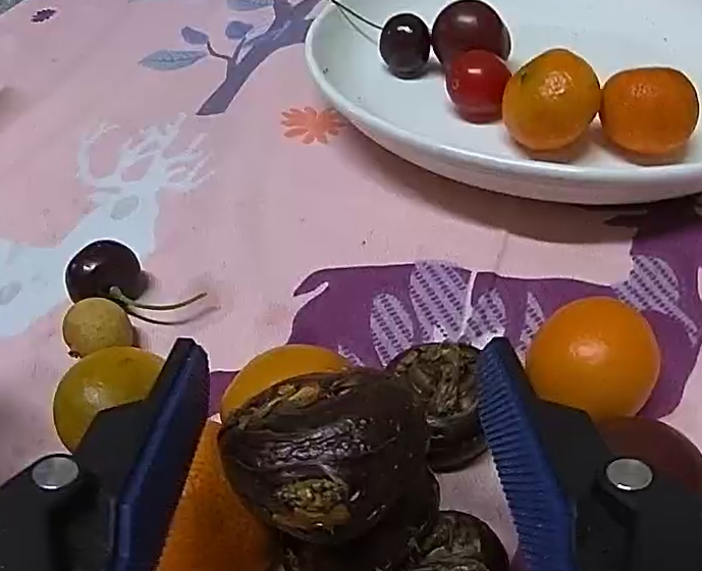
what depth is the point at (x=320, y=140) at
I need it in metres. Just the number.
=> 0.285
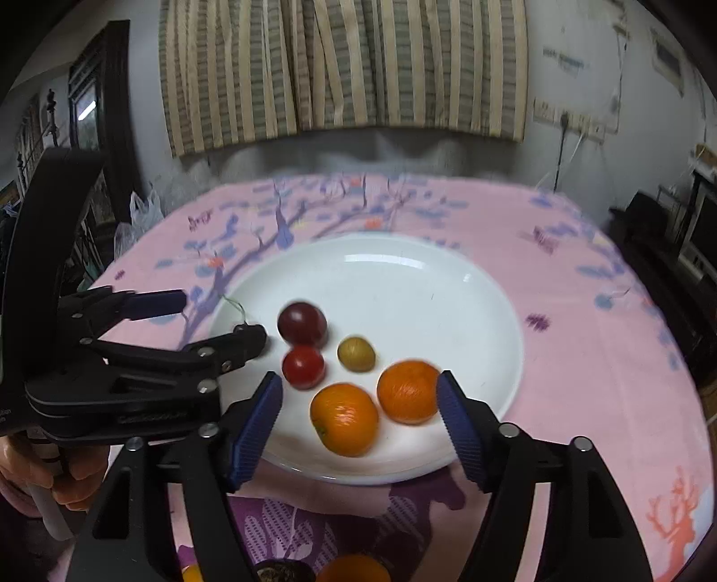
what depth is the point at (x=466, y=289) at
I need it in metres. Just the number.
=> 0.252
